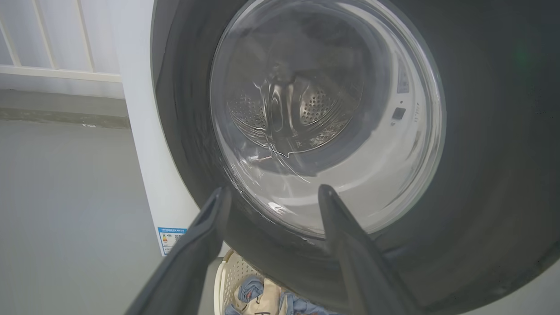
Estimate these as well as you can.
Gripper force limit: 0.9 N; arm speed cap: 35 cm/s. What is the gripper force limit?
The gripper force limit is 0.9 N.
How far off is the spot at [227, 34] from whoever took this picture? (in centimeters) Round it. Say it as you would aloud.
thirty-three centimetres
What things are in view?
A washing machine with a round door, a basket of clothes, a grey floor, a white railing and two gripper fingers are in view.
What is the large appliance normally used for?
Washing clothes.
Say which is more distant from the camera: the white railing near [45, 72] or the spot at [180, 202].
the white railing near [45, 72]
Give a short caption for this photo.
A gripper reaches towards the round glass door of a front-loading washing machine.
Now determine: the spot at [101, 90] or the spot at [169, 83], which is farther from the camera?
the spot at [101, 90]
Estimate depth: the spot at [86, 121]. (in centimeters) Round it. Say it as you would aloud.
one hundred centimetres
